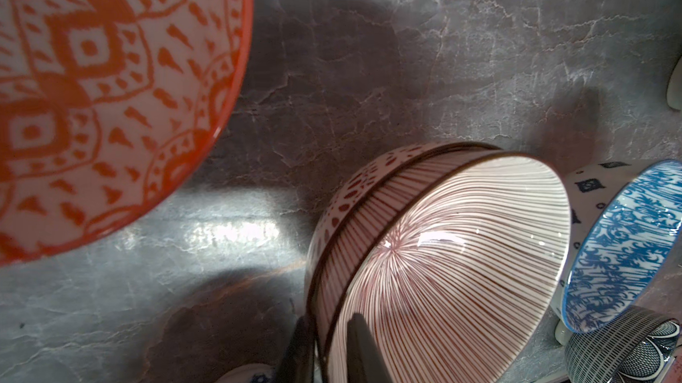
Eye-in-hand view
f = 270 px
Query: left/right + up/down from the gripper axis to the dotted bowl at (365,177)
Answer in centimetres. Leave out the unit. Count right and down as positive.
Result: +1.2, -4.3
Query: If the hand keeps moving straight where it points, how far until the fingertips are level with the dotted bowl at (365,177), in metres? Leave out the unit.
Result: 0.024
